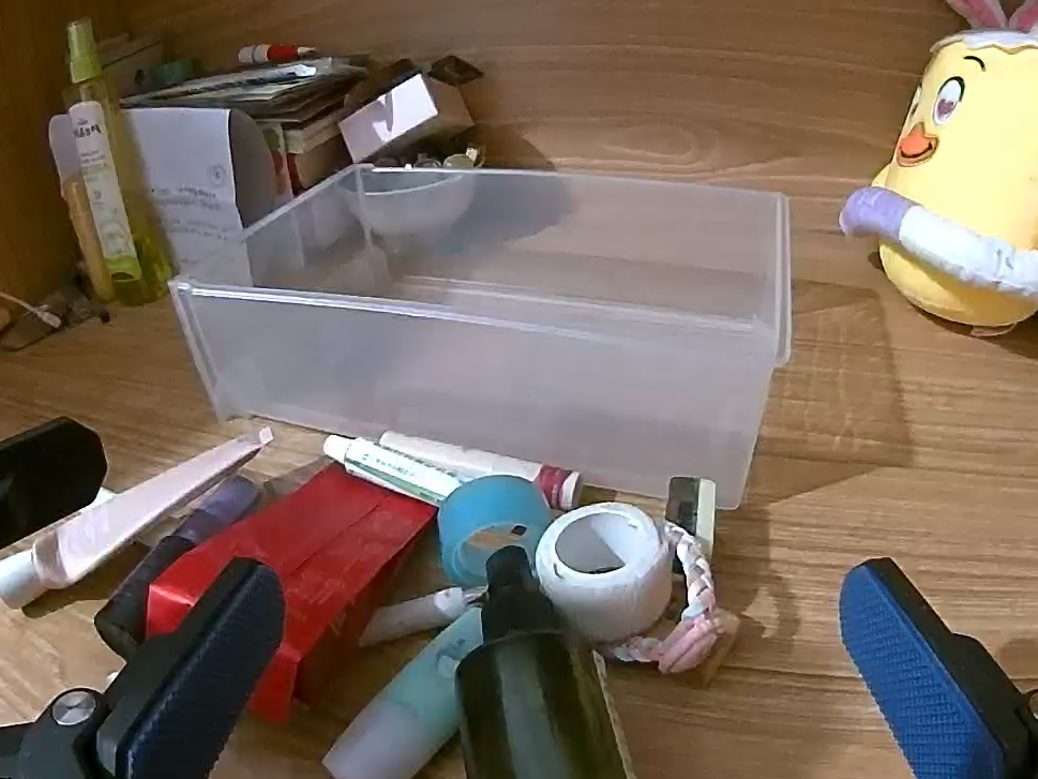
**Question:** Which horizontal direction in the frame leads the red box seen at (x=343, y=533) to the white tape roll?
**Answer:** right

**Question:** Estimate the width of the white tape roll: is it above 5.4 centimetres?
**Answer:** nope

